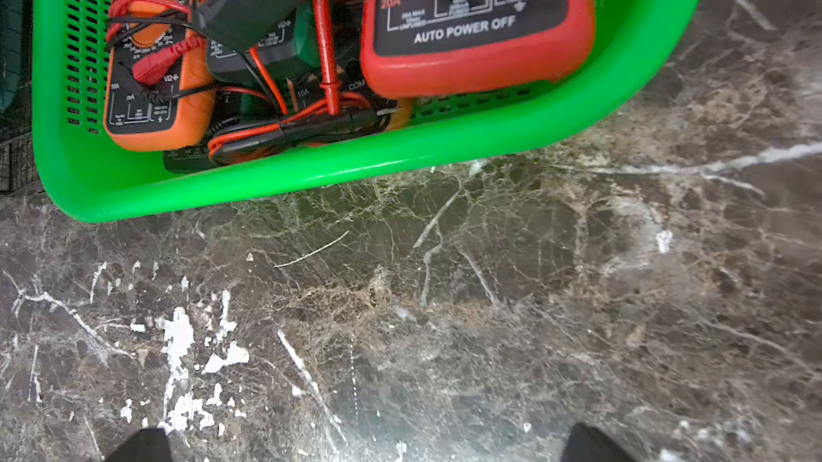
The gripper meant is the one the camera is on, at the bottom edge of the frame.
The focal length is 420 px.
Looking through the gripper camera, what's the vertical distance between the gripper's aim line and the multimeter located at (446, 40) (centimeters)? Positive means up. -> 7.2
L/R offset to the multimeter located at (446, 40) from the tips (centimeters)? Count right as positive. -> 2.9
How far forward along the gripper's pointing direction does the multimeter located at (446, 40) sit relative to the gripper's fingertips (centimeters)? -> 10.4
